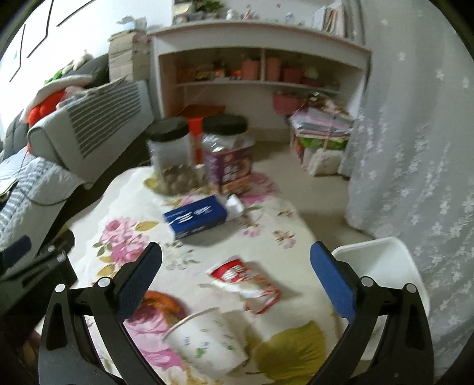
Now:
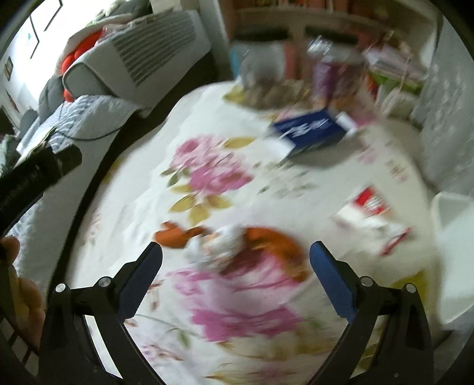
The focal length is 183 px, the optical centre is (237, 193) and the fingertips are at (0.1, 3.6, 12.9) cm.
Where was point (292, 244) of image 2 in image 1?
[175, 304]
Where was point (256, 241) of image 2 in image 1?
[149, 300]
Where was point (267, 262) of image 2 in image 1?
[158, 316]
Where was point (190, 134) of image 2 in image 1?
[115, 215]
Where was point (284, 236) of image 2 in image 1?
[170, 298]
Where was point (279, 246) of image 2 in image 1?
[166, 305]
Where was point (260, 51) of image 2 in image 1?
[165, 147]
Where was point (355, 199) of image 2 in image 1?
[211, 272]
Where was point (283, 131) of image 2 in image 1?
[171, 219]
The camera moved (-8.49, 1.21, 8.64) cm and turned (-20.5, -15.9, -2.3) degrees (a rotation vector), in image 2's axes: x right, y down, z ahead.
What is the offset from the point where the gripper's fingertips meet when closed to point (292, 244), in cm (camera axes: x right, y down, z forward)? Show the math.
Same point in image 1: (175, 304)
Lens distortion: too large to triangulate
Estimated depth ≈ 18.0 cm
Right of the camera ≈ 5.7 cm
Down from the camera ≈ 5.3 cm
From the fingertips = (right, down, depth) − fingertips = (5.7, 5.3, 18.0) − (0.1, 3.6, 12.9) = (5.6, 1.7, 5.1) cm
Between the fingers? no
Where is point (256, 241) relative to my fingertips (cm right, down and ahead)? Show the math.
Same point in image 1: (149, 300)
Lens distortion: too large to triangulate
Estimated depth ≈ 19.0 cm
Right of the camera = (x − centre x) × depth / focal length = (256 − 237) × 19.0 / 183 = 2.0 cm
Down from the camera = (y − centre y) × depth / focal length = (241 − 193) × 19.0 / 183 = 5.0 cm
From the fingertips = (right, down, depth) − fingertips = (2.0, 5.0, 19.0) − (0.1, 3.6, 12.9) = (1.9, 1.4, 6.1) cm
Between the fingers? no
